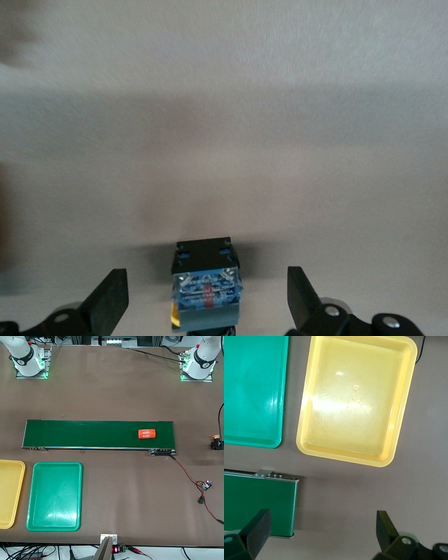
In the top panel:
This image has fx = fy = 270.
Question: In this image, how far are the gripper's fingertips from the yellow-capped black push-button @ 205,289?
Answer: About 2.5 cm

